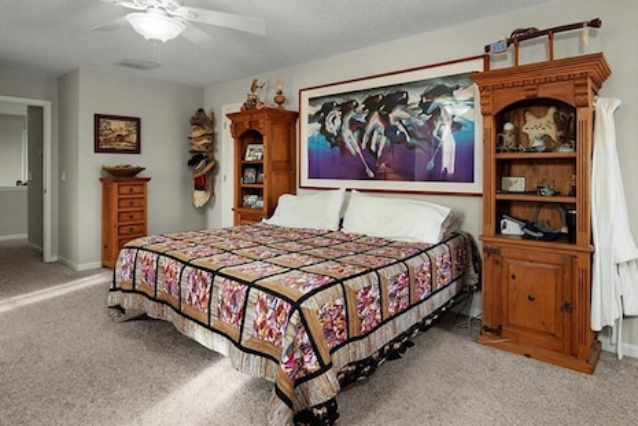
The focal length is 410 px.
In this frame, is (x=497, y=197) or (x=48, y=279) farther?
(x=48, y=279)

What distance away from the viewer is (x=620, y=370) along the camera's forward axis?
2.63 metres

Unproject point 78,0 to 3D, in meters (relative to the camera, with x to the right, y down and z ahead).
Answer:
(-1.75, -1.55, 2.82)

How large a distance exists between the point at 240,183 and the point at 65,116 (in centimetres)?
248

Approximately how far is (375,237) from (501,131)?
1.29 metres

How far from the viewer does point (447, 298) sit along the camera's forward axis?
10.2ft

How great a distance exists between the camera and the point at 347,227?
3.72m

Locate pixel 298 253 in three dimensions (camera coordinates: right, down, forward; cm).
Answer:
(-14, 27, 281)

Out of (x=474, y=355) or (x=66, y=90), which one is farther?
(x=66, y=90)

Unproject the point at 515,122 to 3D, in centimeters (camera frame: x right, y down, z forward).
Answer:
(151, -70, 316)

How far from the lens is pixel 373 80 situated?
13.1ft

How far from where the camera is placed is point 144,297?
9.65ft

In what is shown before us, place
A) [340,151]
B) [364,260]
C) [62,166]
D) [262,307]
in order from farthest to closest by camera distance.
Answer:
[62,166] > [340,151] > [364,260] > [262,307]

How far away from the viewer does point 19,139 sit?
7.57 metres

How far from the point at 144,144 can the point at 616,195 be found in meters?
5.22

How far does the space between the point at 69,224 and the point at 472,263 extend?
478cm

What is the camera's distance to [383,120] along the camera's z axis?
12.9 feet

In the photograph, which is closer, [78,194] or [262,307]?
[262,307]

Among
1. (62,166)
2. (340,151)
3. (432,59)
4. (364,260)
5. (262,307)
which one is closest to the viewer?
(262,307)

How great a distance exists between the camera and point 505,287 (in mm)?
2912

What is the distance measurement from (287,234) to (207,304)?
134 cm

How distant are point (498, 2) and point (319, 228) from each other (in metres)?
2.34

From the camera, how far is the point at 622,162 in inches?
110
